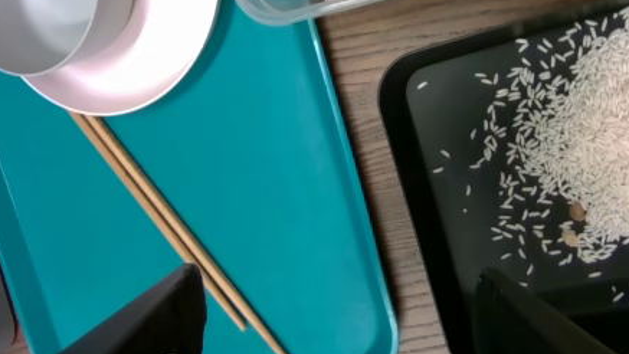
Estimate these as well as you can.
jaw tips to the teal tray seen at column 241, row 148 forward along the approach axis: 0.206 metres
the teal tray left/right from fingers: 0.066 metres to the left
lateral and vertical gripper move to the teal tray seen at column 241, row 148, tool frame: 0.066 metres to the left; 0.077 metres down
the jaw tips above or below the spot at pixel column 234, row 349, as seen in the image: above
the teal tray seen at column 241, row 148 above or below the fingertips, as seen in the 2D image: above
